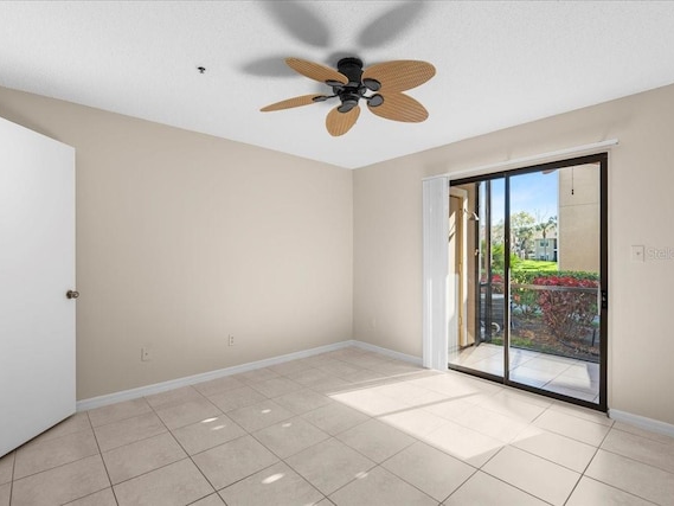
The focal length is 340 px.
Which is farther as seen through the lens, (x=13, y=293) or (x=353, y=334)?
(x=353, y=334)

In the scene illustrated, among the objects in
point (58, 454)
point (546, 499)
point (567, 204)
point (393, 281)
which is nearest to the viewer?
point (546, 499)

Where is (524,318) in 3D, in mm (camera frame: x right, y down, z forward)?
(1975, 689, 3695)

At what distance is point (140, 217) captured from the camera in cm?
312

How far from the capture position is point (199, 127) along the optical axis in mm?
3359

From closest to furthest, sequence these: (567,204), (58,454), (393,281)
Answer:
(58,454), (567,204), (393,281)

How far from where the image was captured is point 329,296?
4772 mm

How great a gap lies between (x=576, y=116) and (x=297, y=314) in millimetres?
3498

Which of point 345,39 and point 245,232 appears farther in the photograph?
point 245,232

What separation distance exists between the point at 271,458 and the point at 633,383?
2802mm

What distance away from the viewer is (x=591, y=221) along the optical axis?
127 inches

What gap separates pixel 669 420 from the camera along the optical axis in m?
2.58

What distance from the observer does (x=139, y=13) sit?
1781 millimetres

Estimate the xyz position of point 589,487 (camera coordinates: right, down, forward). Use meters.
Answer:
(1.43, 1.33, 1.99)

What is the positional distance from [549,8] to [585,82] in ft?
3.38

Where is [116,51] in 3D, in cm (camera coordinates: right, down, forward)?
(-137, -125, 210)

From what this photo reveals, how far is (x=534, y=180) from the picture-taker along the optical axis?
3.51 metres

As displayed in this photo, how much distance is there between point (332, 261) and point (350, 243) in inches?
16.8

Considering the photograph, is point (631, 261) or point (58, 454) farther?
point (631, 261)

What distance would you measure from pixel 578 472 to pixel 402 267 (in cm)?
261

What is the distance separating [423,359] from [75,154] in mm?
3996

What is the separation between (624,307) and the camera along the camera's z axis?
2.80 meters

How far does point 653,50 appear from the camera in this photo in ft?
7.04
